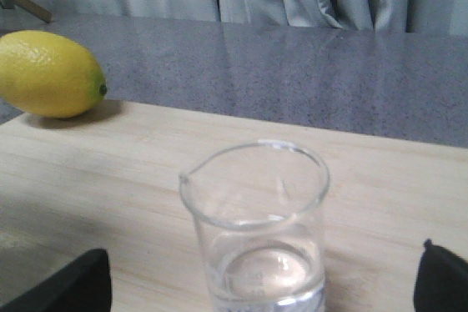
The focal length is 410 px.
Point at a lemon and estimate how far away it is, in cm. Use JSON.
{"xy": [52, 78], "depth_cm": 29.0}
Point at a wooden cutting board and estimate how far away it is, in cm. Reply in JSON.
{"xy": [89, 181], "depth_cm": 24.4}
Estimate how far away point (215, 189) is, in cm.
14.4
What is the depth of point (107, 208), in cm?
22.1
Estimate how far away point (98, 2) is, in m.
0.75
